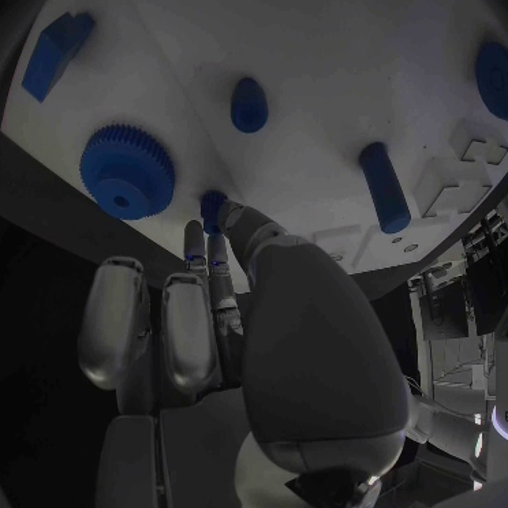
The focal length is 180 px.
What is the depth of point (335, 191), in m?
0.111
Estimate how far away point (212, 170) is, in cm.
10.9
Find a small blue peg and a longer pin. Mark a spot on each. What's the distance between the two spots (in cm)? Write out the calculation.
Small blue peg: pixel (213, 205), depth ≈ 12.3 cm
Longer pin: pixel (385, 186), depth ≈ 7.2 cm
Offset in the image plane ≈ 9.3 cm
Depth offset = 12.3 − 7.2 = 5.1 cm
Total distance = √(offset in the image plane² + depth offset²) = √(9.3² + 5.1²) = 10.6 cm
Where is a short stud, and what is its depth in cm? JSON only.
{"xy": [247, 104], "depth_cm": 5.0}
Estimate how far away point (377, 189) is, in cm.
7.5
